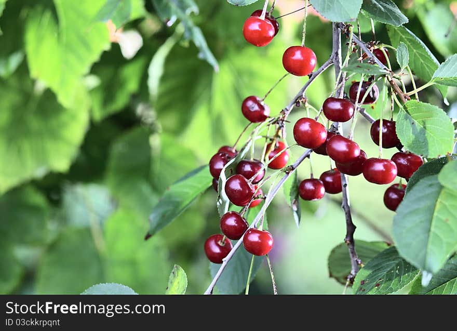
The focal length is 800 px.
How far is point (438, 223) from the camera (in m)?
0.373
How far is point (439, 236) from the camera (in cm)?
36.9
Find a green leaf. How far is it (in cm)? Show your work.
Pixel: (416, 54)
Edges: (391, 25), (446, 93)
Size in the image = sqrt((446 - 391)**2 + (93 - 25)**2) = 87 px
Physical size ~ 5.3 cm
Distance from the camera = focal length * physical size / size in the image = 800 * 5.3 / 87 = 48.7 cm
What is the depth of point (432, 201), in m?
0.381
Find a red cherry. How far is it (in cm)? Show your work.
Pixel: (342, 149)
Edges: (326, 144), (359, 155)
Size in the image = sqrt((359 - 326)**2 + (155 - 144)**2) = 35 px
Physical size ~ 1.8 cm
Distance from the camera = focal length * physical size / size in the image = 800 * 1.8 / 35 = 41.1 cm
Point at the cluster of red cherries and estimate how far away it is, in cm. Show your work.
Pixel: (304, 138)
Edges: (204, 247), (387, 55)
Size in the image = sqrt((387 - 204)**2 + (247 - 55)**2) = 265 px
Physical size ~ 14.5 cm
Distance from the camera = focal length * physical size / size in the image = 800 * 14.5 / 265 = 43.8 cm
